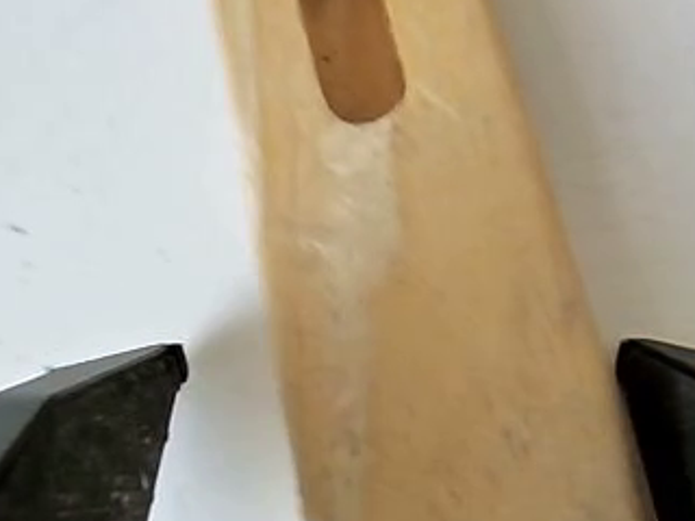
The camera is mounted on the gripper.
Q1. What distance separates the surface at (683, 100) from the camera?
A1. 112 millimetres

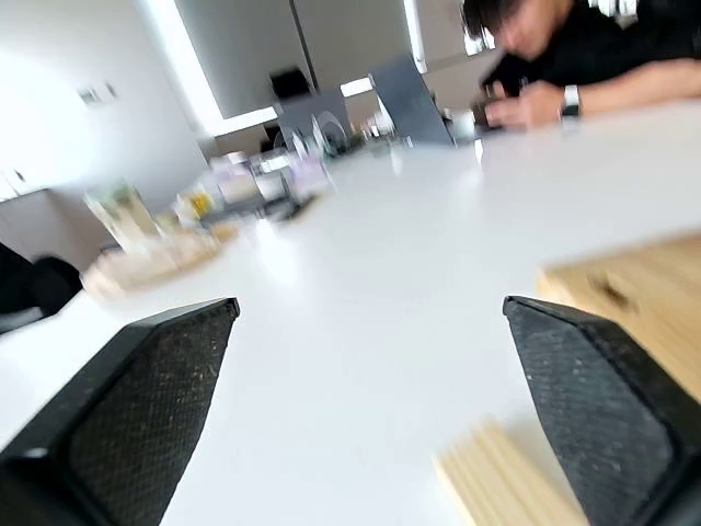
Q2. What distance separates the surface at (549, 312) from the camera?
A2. 77 millimetres

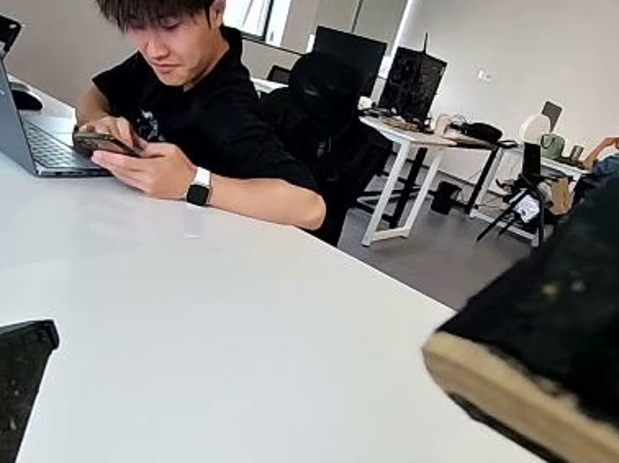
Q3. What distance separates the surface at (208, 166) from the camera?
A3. 1023 millimetres

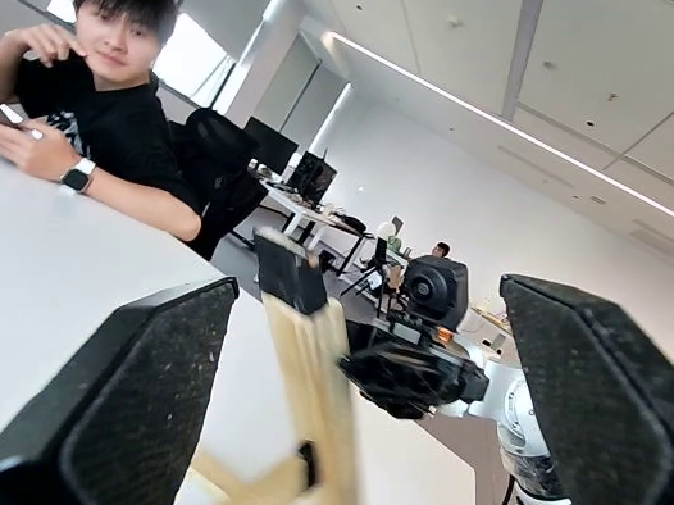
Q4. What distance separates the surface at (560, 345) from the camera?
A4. 68 millimetres

